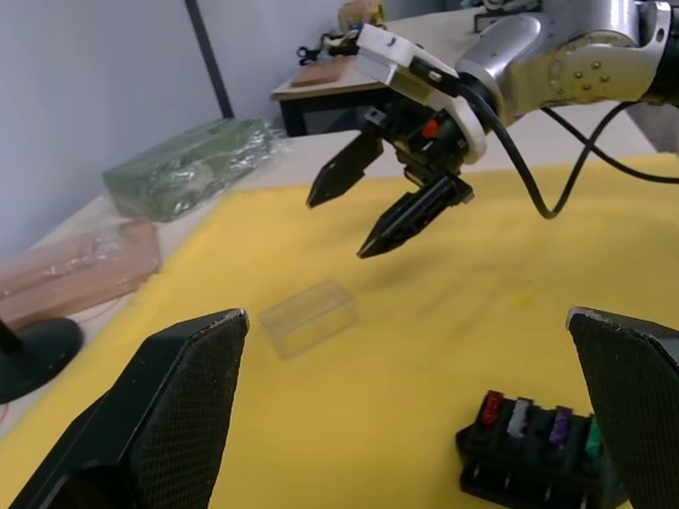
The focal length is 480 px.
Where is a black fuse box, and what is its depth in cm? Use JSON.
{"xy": [537, 461], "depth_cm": 20.9}
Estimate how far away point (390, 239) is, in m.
0.318
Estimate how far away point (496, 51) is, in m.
0.307
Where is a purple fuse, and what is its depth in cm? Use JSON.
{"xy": [558, 434], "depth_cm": 21.3}
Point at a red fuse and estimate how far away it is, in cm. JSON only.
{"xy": [493, 398], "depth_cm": 23.6}
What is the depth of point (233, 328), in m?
0.094
